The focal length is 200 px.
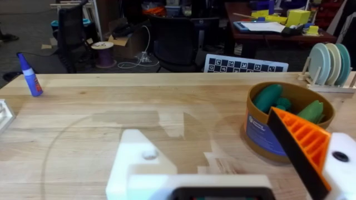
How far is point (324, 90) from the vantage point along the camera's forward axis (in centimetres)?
57.2

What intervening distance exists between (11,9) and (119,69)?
4.20m

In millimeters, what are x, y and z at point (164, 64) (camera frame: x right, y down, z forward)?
(-122, -359, 1945)

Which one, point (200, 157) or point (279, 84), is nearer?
point (200, 157)

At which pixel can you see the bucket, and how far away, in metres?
[259, 132], 0.347 metres

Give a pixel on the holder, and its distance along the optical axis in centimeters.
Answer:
(332,87), 56.5 centimeters

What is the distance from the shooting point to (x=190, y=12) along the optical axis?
3653 mm

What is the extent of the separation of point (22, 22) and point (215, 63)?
18.082 feet

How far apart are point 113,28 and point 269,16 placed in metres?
2.50

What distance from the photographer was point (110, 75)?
66.7 centimetres

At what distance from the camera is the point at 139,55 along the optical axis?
3347mm

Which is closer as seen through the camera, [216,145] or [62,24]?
[216,145]

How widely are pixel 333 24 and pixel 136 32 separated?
3.16 m

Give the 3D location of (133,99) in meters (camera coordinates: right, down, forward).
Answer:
(-0.116, -0.006, 0.542)

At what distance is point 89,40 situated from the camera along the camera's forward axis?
3115mm

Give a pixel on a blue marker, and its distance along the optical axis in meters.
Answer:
[29,75], 0.537 meters

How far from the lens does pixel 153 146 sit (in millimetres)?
400

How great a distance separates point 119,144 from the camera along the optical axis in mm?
402

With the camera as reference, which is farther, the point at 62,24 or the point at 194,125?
the point at 62,24

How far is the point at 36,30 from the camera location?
433.2cm
